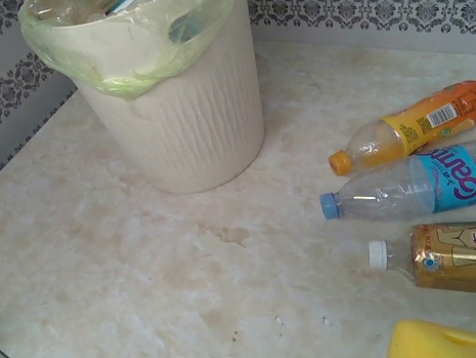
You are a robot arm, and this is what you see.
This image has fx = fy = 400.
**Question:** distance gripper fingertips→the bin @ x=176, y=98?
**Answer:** Roughly 0.386 metres

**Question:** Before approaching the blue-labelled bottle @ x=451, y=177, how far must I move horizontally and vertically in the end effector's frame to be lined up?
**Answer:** Right by 0.280 metres, down by 0.103 metres

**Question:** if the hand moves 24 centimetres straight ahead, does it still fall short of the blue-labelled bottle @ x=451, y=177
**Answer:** Yes

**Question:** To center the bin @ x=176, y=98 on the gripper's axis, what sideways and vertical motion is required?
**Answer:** Left by 0.014 metres, down by 0.035 metres

